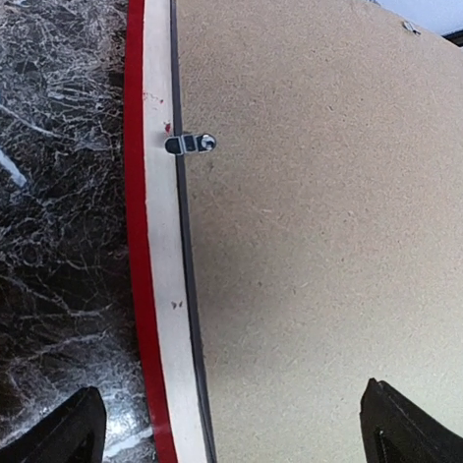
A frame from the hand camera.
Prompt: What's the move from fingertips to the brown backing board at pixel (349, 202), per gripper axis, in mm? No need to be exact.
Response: 61 millimeters to the right, then 31 millimeters up, then 97 millimeters forward

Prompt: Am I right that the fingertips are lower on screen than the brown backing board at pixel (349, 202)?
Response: yes

